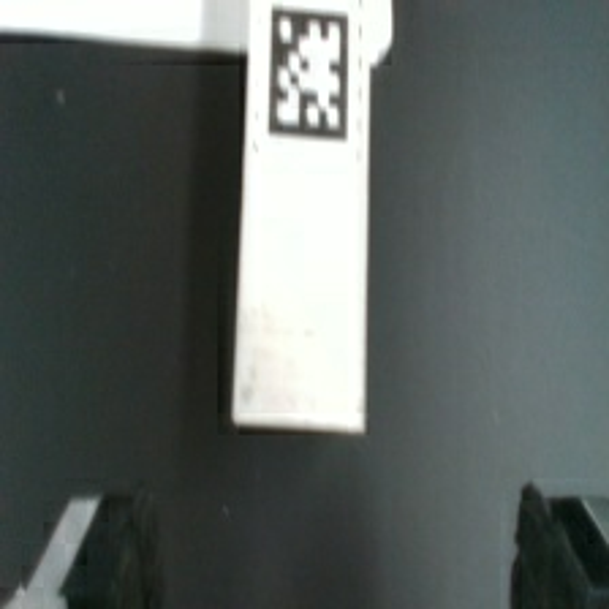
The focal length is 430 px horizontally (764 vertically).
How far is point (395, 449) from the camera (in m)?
0.130
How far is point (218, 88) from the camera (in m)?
0.136
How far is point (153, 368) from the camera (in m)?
0.127
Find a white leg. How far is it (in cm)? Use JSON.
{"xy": [305, 246], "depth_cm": 10.2}
